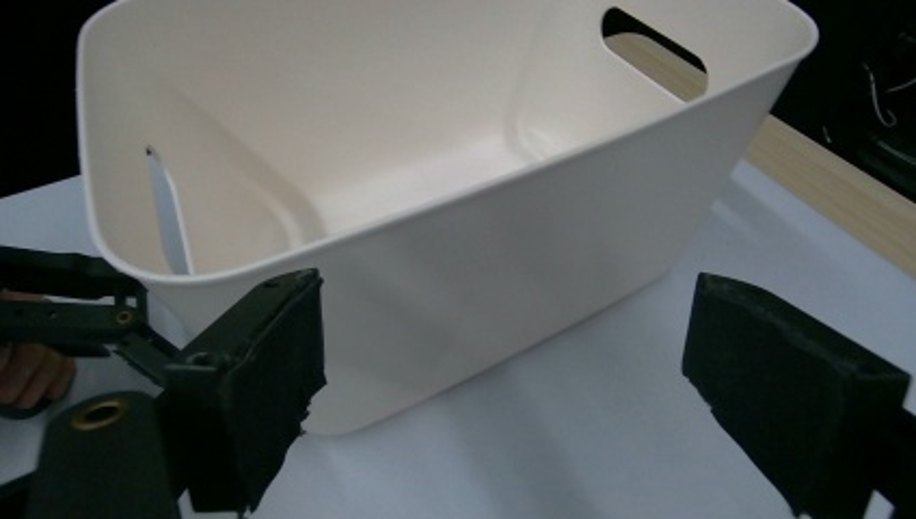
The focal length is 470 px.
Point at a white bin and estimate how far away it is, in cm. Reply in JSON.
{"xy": [424, 145], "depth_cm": 33.7}
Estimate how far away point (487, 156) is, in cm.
35.1
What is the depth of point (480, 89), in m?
0.328
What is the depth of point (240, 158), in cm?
27.4
